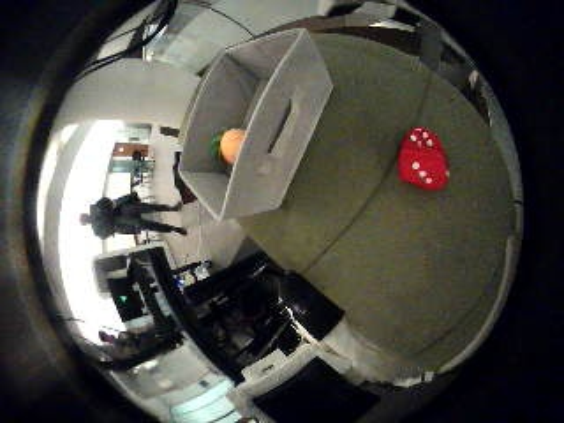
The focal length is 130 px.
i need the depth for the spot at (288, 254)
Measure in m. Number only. 0.351
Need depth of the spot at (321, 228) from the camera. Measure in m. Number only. 0.294
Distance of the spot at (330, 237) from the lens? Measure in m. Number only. 0.285
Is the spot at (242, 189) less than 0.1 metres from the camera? no
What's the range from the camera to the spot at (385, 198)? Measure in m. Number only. 0.217
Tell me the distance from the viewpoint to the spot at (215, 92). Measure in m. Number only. 0.247
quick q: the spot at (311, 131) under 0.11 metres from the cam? no
